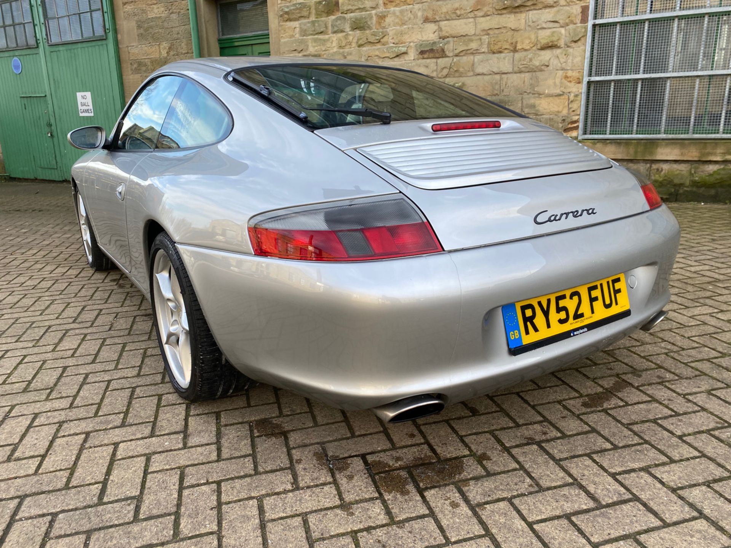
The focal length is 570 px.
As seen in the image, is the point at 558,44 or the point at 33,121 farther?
the point at 33,121

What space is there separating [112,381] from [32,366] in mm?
536

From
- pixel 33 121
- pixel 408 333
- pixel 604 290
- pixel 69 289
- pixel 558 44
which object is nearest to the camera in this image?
pixel 408 333

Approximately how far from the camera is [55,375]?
9.26 feet

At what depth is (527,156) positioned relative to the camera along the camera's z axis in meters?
2.12

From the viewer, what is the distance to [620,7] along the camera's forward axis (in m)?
6.28

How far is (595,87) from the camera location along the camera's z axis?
6.62 meters

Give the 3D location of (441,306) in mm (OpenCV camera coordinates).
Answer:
(219, 94, 1666)

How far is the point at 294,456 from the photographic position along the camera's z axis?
6.98 feet

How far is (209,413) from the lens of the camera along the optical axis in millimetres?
2447

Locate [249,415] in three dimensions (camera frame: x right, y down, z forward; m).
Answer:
(-0.49, 0.60, 2.42)

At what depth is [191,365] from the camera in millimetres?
2336

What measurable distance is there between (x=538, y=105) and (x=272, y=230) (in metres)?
5.89

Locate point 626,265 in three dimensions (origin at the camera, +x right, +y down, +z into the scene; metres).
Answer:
(0.91, -0.03, 2.01)

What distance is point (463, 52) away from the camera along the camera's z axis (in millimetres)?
7102

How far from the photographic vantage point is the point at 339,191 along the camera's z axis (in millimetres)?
1804

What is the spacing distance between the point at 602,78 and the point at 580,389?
5137mm

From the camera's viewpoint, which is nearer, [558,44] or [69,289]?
[69,289]

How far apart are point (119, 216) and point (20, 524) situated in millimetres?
1638

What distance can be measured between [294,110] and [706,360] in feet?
7.45

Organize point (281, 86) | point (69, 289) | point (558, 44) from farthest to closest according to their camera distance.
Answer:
point (558, 44), point (69, 289), point (281, 86)

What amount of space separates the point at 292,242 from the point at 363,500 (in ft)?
2.88

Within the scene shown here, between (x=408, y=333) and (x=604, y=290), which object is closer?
(x=408, y=333)
